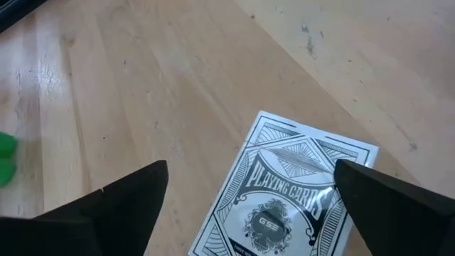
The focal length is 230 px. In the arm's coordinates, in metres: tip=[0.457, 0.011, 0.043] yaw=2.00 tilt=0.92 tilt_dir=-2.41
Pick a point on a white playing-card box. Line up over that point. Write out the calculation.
White playing-card box: at (285, 192)
Spot straight below the gripper: (266, 184)
Gap right in the image ≈ 0.011 m
Gap up in the image ≈ -0.005 m
Image right, in the arm's axes = (cos(yaw), sin(yaw)) = (cos(2.00), sin(2.00)) = (-0.416, 0.909)
Image up, in the arm's axes = (-sin(yaw), cos(yaw)) = (-0.909, -0.416)
Move = gap right * image right + gap up * image up = 0.011 * (-0.416, 0.909) + (-0.005) * (-0.909, -0.416) = (0.000, 0.012) m
New position = tip + move = (0.457, 0.011) + (0.000, 0.012) = (0.457, 0.023) m
Distance to move = sqrt(0.000^2 + 0.012^2) = 0.012 m
Lined up already (within 0.02 m)? 0.012 < 0.02, so yes
